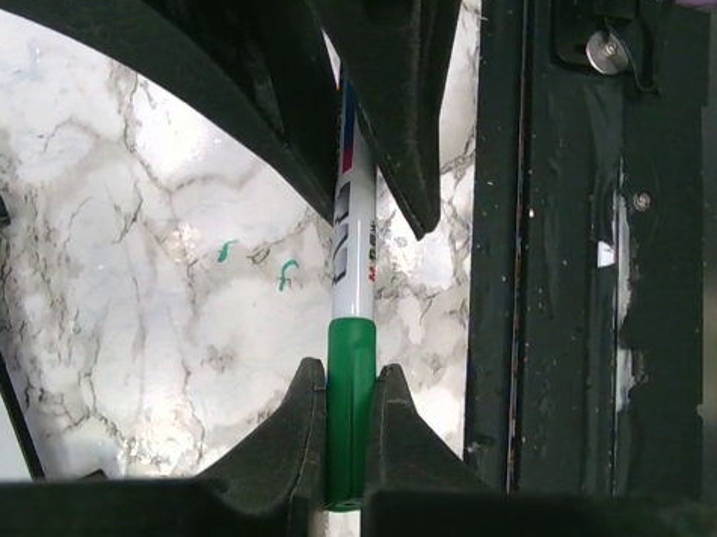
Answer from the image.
- Guess how far the surface at column 381, row 475 is from the lens. (Unit: centimetres)
- The surface at column 381, row 475 lies at roughly 7.9 cm from the camera.
- From where this photo was taken, how far away is the surface at column 452, row 368? (Unit: centimetres)
- The distance from the camera to the surface at column 452, row 368 is 34.2 cm.
- Can you estimate how far the surface at column 68, row 239 is from the surface at column 129, row 74? (Unit: centimetres)
- The distance separating the surface at column 129, row 74 and the surface at column 68, row 239 is roughly 9.5 cm.
